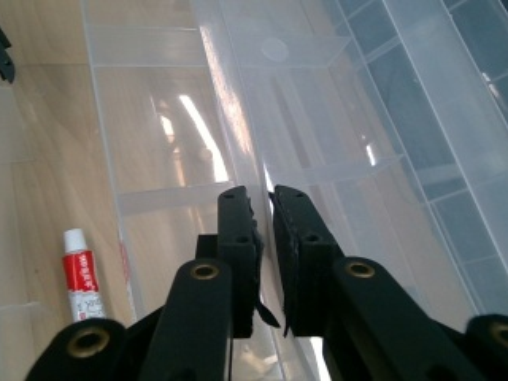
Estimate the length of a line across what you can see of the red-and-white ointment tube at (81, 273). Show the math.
Physical size: about 1.7 cm
Endpoints: (68, 277), (94, 271)
Size in the image = sqrt((94 - 68)^2 + (277 - 271)^2) = 27 px
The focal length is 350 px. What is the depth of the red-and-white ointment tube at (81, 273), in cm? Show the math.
Depth = focal length * physical size / size in the image = 350 * 1.7 / 27 = 22.0 cm
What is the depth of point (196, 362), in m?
0.05
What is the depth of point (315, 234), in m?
0.08
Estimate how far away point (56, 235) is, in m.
0.26
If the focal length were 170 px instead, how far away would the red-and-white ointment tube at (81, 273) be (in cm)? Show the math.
Depth = focal length * physical size / size in the image = 170 * 1.7 / 27 = 10.7 cm
